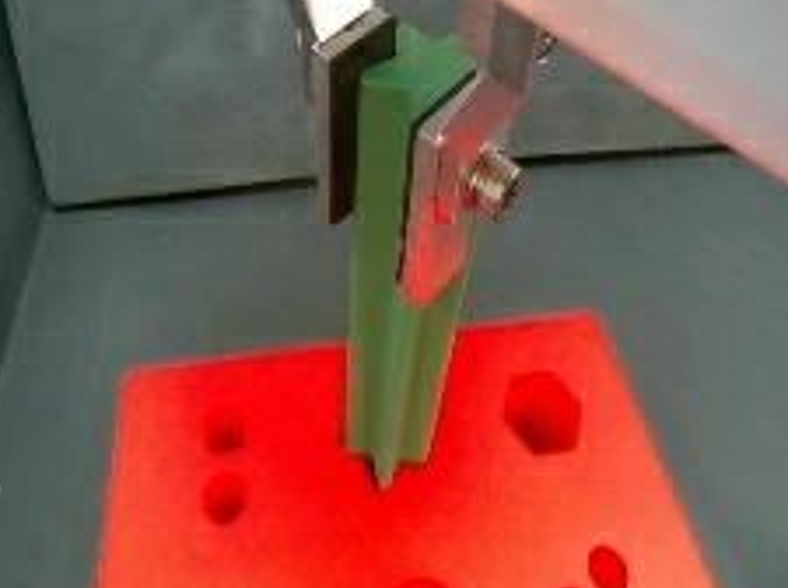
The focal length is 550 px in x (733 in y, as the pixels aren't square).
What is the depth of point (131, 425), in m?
0.240
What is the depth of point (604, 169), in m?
0.421
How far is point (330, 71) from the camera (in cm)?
11.8
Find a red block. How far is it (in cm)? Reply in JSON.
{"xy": [548, 558], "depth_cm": 21.0}
